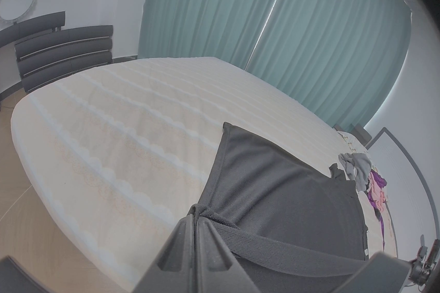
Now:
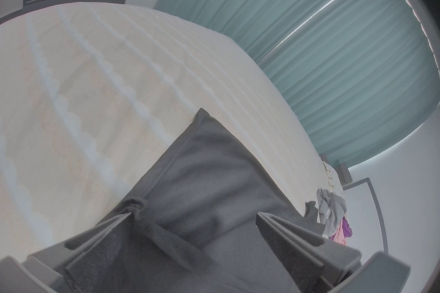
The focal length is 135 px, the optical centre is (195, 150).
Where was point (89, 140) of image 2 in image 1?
[173, 156]
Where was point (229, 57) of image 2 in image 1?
[222, 76]
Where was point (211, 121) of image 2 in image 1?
[234, 127]
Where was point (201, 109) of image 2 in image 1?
[225, 122]
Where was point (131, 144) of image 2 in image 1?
[197, 153]
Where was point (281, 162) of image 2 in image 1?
[294, 141]
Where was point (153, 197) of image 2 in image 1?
[222, 177]
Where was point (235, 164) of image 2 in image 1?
[260, 150]
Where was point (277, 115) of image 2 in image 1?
[278, 107]
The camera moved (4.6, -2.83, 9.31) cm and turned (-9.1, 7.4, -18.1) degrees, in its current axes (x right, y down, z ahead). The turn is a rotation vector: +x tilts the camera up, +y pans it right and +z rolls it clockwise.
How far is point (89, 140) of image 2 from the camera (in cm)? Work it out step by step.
In image 1: (173, 156)
Lens distortion: too large to triangulate
Depth by eye ≈ 10.9 cm
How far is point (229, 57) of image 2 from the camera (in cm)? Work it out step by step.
In image 1: (222, 76)
Lens distortion: too large to triangulate
Depth by eye ≈ 51.1 cm
